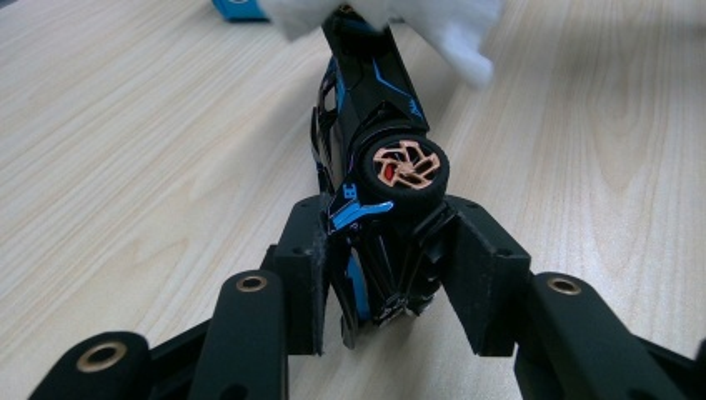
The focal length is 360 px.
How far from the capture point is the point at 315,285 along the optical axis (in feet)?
0.240

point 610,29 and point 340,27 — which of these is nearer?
point 340,27

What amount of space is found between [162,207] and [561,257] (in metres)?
0.180

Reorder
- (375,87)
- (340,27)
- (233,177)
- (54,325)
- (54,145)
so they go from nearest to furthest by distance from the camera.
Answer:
(375,87)
(340,27)
(54,325)
(233,177)
(54,145)

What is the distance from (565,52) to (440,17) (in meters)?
0.143

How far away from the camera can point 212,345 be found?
0.054 m

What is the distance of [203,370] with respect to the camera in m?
0.049

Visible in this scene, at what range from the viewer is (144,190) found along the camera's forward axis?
7.24 inches

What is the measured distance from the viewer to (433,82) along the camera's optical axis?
21.7 cm

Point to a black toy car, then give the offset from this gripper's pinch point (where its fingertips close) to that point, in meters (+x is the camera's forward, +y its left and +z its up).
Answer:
(375, 134), offset (-0.025, 0.004, 0.024)

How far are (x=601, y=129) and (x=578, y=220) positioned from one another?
2.47 inches

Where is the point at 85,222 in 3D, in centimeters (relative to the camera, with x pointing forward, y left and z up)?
(17.5, 13.0, -1.1)

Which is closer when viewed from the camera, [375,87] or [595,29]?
[375,87]

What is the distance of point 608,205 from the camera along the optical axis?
0.154 meters

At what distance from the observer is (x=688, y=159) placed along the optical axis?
0.165 metres

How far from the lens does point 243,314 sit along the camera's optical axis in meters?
0.061

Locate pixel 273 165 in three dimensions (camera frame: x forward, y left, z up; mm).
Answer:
(187, 41, 18)
